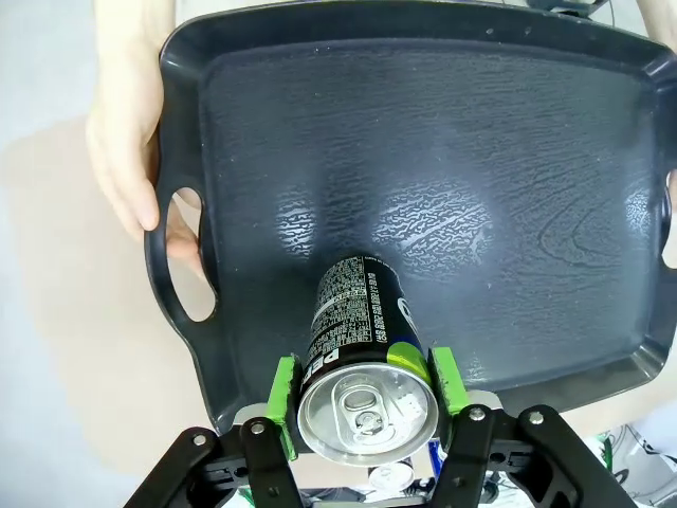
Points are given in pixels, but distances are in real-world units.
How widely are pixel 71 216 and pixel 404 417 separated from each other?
501mm

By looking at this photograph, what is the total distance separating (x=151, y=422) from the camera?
0.513 metres

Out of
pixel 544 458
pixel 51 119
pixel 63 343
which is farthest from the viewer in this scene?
pixel 63 343

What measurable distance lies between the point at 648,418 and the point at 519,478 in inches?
94.42

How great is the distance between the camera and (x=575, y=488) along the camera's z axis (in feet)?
0.220

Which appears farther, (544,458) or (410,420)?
(410,420)

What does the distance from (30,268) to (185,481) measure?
55.9 centimetres

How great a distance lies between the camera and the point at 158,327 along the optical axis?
0.468m

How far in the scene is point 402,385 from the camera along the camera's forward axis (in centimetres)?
12.1

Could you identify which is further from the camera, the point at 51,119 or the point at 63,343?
the point at 63,343

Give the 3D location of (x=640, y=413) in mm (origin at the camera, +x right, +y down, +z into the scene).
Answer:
(587, 300, 532)

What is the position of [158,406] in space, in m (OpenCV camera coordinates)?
(-0.271, 0.223, 0.503)

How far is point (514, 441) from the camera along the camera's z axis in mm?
88

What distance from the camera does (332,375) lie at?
0.118 meters

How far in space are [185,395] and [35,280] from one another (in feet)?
0.962

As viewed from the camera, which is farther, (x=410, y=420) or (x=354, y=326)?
(x=354, y=326)

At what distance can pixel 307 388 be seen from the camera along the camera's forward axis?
121mm

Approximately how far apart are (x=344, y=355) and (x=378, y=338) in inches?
0.62

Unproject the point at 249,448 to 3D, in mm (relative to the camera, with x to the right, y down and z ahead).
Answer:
(-24, 52, 94)

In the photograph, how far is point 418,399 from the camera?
0.398ft

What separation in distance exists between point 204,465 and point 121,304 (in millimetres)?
448

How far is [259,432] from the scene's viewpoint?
100 mm

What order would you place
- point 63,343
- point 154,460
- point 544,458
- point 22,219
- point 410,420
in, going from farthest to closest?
point 154,460 → point 63,343 → point 22,219 → point 410,420 → point 544,458
